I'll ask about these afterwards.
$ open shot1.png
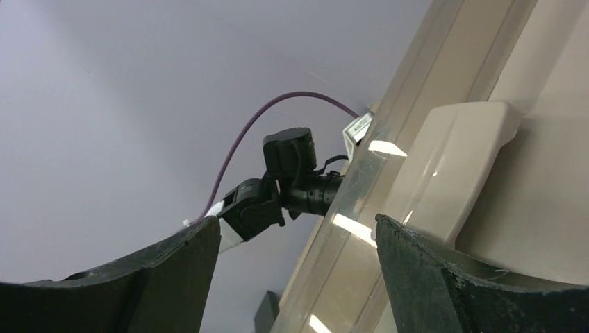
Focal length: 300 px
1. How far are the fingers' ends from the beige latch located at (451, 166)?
9.0 cm
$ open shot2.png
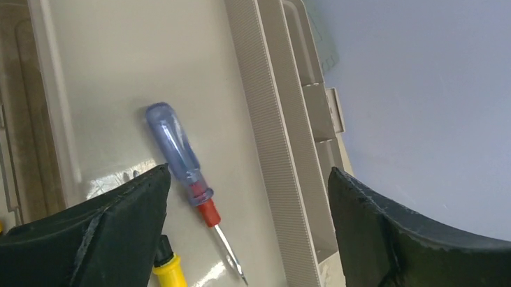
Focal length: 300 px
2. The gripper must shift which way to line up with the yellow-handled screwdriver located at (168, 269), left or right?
Left
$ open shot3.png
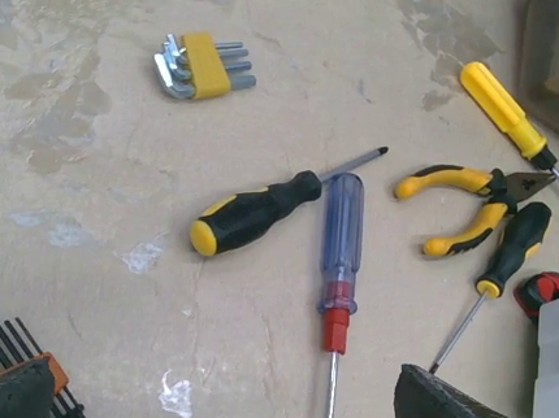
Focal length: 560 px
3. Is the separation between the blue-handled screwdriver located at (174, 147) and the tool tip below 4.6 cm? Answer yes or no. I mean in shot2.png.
No
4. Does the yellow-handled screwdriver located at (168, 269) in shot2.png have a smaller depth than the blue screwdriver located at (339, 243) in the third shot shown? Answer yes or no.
Yes
